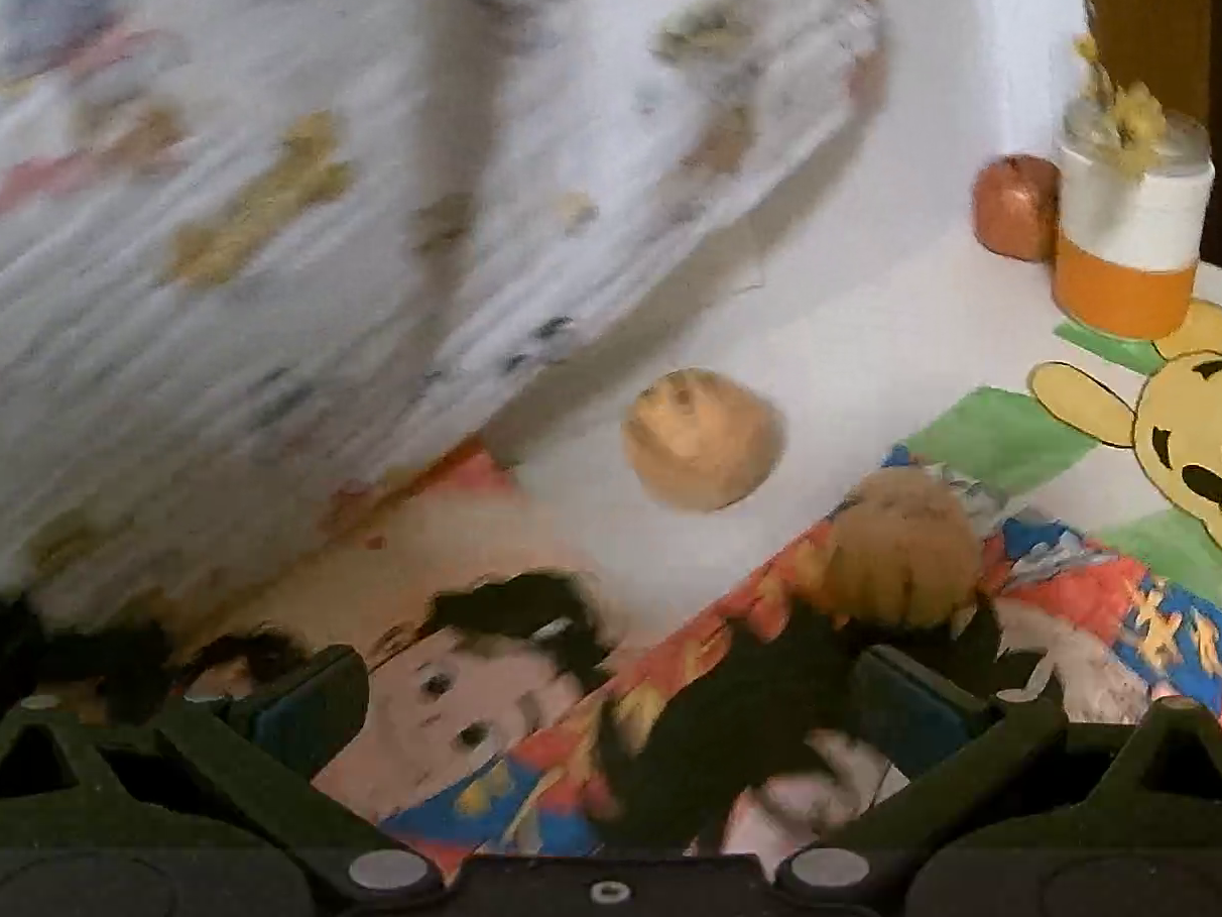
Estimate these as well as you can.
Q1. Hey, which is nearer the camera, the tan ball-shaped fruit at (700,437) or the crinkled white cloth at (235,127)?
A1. crinkled white cloth

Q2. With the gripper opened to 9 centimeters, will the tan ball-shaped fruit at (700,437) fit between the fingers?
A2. Yes.

